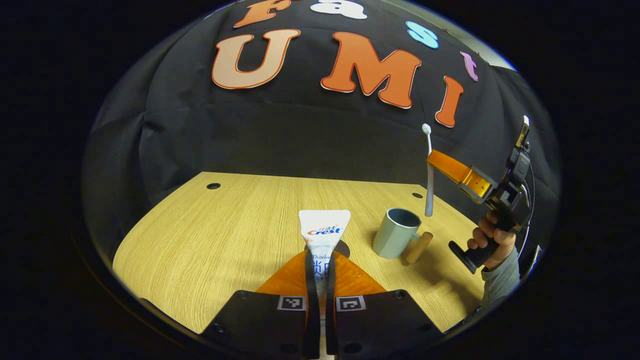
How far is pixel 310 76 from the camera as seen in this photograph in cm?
42.3

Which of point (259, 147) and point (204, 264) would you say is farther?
point (259, 147)

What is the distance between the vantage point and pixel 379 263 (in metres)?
0.30

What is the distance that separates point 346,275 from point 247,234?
0.31 meters

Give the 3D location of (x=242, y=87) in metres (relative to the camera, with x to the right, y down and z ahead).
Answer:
(-0.270, -0.383, 0.409)

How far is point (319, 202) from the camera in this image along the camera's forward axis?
52.4 cm

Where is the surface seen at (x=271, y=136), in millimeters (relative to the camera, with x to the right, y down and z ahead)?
(-179, -200, 549)

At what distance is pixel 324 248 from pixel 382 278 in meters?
0.23

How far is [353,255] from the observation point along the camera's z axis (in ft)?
1.04

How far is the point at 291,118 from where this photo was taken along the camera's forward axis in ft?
1.69

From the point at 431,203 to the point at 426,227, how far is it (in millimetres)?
300

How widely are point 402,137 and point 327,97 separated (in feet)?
1.22

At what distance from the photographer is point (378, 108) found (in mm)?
524

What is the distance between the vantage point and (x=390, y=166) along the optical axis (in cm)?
68.6

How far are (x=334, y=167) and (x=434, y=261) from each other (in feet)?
1.77

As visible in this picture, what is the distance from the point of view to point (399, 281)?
240 millimetres

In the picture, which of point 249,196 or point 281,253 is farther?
point 249,196

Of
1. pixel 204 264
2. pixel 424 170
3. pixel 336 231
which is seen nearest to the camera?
pixel 336 231

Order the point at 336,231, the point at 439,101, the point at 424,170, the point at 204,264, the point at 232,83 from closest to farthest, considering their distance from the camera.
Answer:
the point at 336,231 → the point at 204,264 → the point at 232,83 → the point at 439,101 → the point at 424,170

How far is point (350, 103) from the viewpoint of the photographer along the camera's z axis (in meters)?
0.51

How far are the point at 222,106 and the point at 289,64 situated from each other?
29.3 cm

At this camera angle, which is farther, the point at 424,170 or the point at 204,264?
the point at 424,170

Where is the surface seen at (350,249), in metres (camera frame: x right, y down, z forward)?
(0.070, 0.170, 0.334)
